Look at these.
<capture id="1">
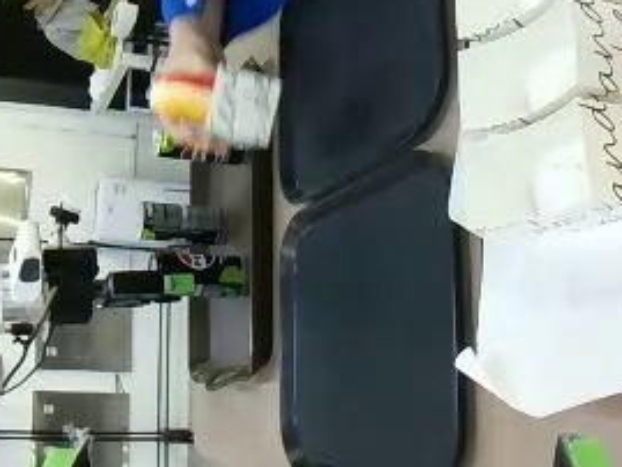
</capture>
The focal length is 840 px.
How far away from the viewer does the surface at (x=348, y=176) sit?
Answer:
77.1 centimeters
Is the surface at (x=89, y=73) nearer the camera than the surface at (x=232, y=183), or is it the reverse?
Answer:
The surface at (x=232, y=183)
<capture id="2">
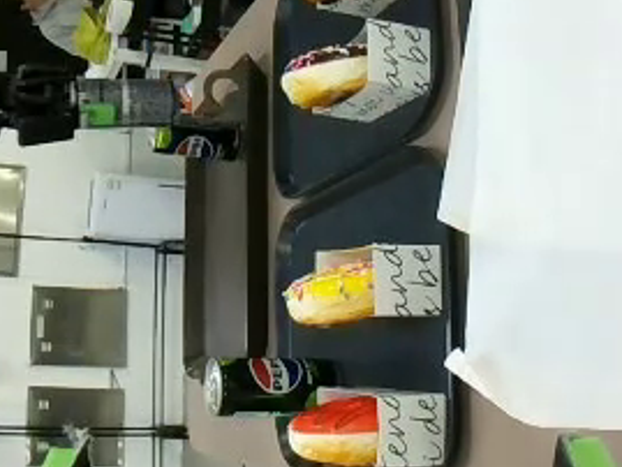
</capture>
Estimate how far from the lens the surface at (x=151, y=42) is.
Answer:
391.6 centimeters
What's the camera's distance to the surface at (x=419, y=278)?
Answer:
59.8 centimeters
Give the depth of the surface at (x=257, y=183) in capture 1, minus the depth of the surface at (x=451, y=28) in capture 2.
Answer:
36.4 centimeters
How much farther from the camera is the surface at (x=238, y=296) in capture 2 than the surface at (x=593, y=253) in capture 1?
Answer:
56.8 centimeters
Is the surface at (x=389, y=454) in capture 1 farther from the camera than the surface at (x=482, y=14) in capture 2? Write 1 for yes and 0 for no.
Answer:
1
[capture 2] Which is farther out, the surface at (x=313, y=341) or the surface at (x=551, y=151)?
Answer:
The surface at (x=313, y=341)
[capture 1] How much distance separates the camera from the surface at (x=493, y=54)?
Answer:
47.9 centimeters
